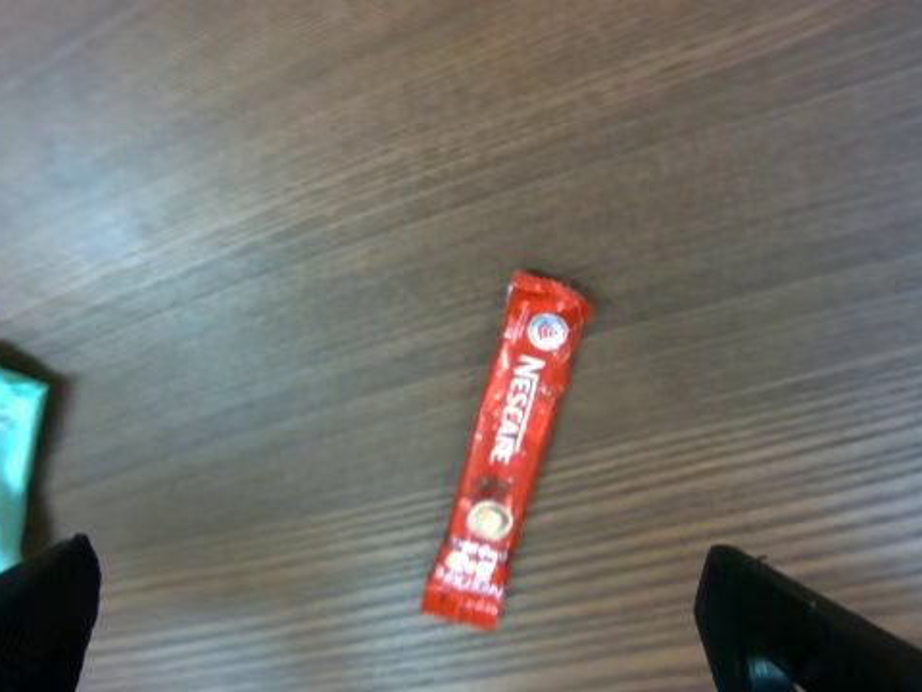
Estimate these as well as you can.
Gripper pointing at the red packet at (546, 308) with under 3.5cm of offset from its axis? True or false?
false

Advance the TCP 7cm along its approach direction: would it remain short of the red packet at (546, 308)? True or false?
true

